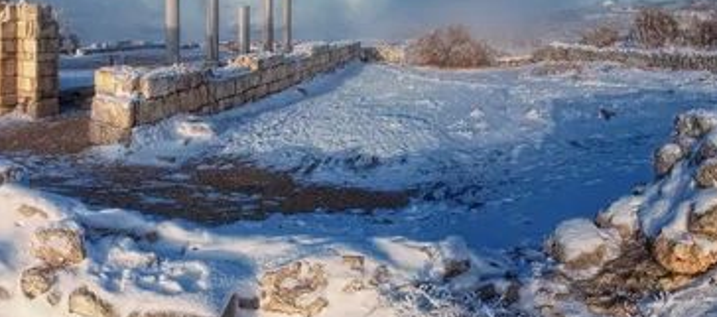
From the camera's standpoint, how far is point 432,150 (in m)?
10.6

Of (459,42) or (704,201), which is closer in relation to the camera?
(704,201)

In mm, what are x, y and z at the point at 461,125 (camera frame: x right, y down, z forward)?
(1551, -507, 12109)

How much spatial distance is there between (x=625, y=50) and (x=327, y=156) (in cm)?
1474

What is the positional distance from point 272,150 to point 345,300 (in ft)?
19.3

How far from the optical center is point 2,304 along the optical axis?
5.37 meters

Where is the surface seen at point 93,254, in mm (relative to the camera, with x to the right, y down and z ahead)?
(-1880, 686, 5537)

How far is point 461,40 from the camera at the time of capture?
87.4 ft

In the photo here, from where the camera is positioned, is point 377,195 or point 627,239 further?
point 377,195

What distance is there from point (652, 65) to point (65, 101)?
14.4 metres

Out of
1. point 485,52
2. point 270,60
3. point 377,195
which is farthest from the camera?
point 485,52

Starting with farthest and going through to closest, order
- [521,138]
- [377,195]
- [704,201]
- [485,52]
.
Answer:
1. [485,52]
2. [521,138]
3. [377,195]
4. [704,201]

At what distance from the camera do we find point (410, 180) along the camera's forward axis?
30.4 feet

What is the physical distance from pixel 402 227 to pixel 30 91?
10.0 metres

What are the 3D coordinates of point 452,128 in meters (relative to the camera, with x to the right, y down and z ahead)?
(1.37, -0.44, 11.85)

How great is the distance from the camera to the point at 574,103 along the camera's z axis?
13944 millimetres

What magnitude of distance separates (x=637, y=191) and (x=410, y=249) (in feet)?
5.92

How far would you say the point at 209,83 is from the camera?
44.3 ft

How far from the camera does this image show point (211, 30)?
21.9 metres

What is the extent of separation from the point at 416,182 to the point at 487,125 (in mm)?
3270

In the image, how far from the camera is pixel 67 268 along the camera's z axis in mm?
5408

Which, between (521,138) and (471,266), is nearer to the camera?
(471,266)

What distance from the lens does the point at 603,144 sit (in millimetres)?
10421
